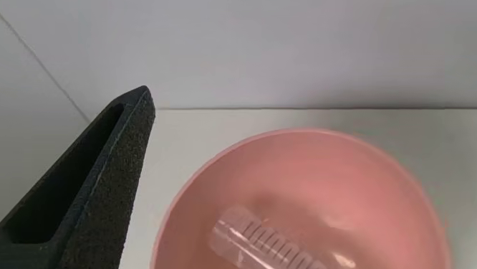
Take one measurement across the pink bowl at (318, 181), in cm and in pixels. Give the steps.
Real size ≈ 14.9 cm
Edges: (154, 246), (446, 244)
Size in pixels = sqrt((446 - 154)^2 + (246 - 244)^2) = 292 px
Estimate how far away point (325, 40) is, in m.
0.303
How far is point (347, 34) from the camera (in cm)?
29.8
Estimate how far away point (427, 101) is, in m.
0.358
